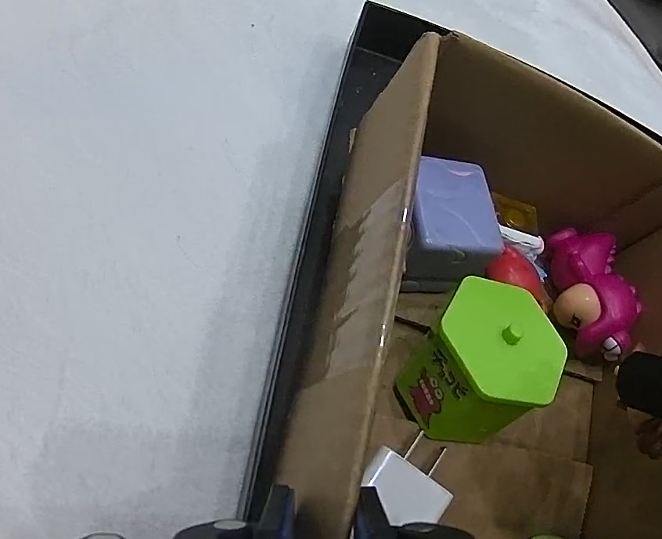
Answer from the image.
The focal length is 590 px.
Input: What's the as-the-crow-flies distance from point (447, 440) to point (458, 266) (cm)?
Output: 7.0 centimetres
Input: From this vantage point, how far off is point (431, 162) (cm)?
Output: 22.1 centimetres
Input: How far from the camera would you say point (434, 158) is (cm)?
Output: 22.3 centimetres
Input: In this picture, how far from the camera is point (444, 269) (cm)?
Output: 22.3 centimetres
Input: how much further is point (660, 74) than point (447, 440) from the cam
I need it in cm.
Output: 17.4 centimetres
